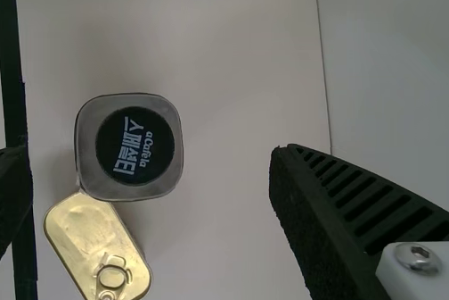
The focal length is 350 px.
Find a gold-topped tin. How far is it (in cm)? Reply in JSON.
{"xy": [96, 253], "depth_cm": 27.6}
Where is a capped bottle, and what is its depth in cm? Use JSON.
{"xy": [128, 147], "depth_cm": 16.8}
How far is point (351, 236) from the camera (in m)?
0.072
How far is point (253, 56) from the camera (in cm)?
35.8
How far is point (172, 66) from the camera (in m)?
0.343
